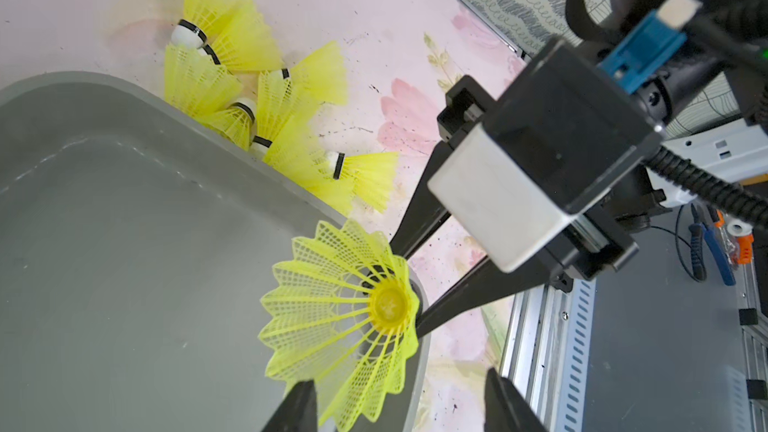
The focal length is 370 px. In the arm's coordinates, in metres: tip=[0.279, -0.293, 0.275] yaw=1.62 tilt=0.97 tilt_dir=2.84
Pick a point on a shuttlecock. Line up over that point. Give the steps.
Shuttlecock: pixel (338, 332)
Where the gripper would land: (263, 378)
Gap right in the picture ~ 0.000 m
Gap up in the picture ~ 0.020 m
Picture right, in the arm's axes = (cos(yaw), sin(yaw)) = (cos(1.62), sin(1.62)) = (-0.049, 0.999)
Picture up, in the arm's axes = (-sin(yaw), cos(yaw)) = (-0.999, -0.049)
Move = gap right * picture right + gap up * picture up = 0.000 * (-0.049, 0.999) + 0.020 * (-0.999, -0.049) = (-0.020, -0.001) m
Goal = tip + move = (0.279, -0.293) + (-0.020, -0.001) = (0.259, -0.294) m
Distance to move = sqrt((-0.020)**2 + (-0.001)**2) = 0.02002 m
Lined up already (within 0.02 m)? 0.02002 >= 0.02, so no
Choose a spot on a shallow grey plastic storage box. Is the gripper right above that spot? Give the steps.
Shallow grey plastic storage box: pixel (85, 233)
Where the gripper would land: (263, 378)
Gap right in the picture ~ -0.142 m
Gap up in the picture ~ 0.094 m
Picture right, in the arm's axes = (cos(yaw), sin(yaw)) = (cos(1.62), sin(1.62)) = (-0.049, 0.999)
Picture up, in the arm's axes = (-sin(yaw), cos(yaw)) = (-0.999, -0.049)
Move = gap right * picture right + gap up * picture up = -0.142 * (-0.049, 0.999) + 0.094 * (-0.999, -0.049) = (-0.087, -0.146) m
Goal = tip + move = (0.279, -0.293) + (-0.087, -0.146) = (0.192, -0.439) m
Distance to move = sqrt((-0.087)**2 + (-0.146)**2) = 0.170 m
Lined up (within 0.02 m)? 0.170 >= 0.02, so no
